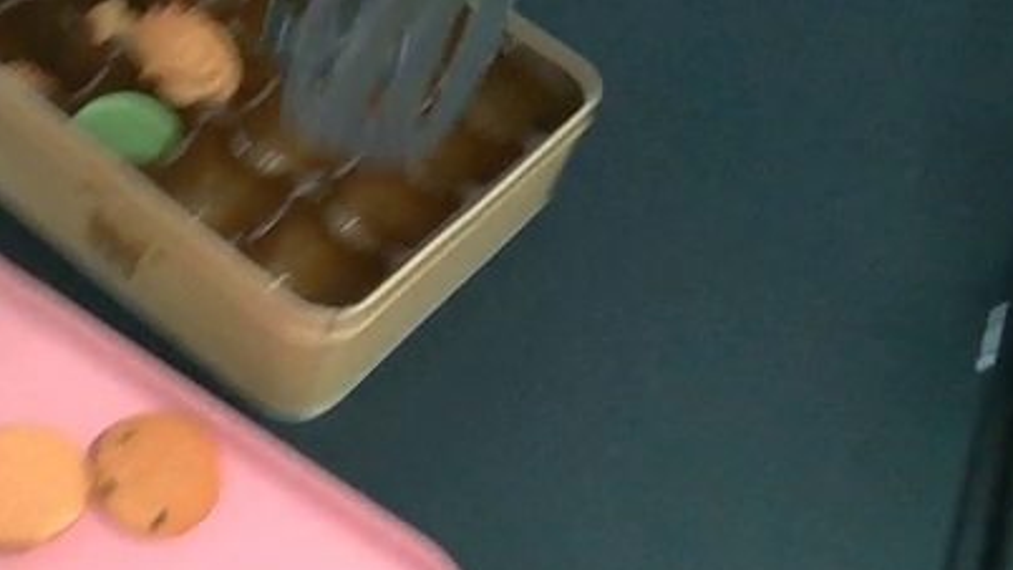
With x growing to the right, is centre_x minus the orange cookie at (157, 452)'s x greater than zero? yes
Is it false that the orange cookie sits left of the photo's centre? no
